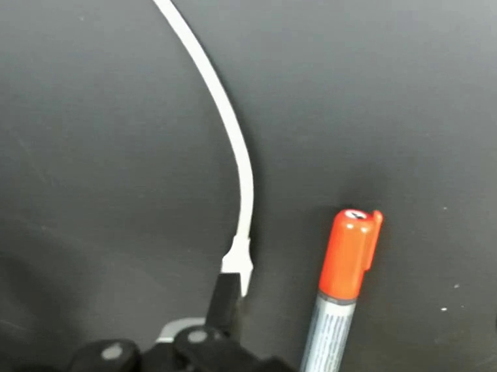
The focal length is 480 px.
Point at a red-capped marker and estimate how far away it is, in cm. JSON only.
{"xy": [356, 230], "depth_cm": 19.7}
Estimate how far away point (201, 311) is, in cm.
23.3
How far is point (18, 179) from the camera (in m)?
0.210
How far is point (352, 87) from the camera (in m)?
0.191
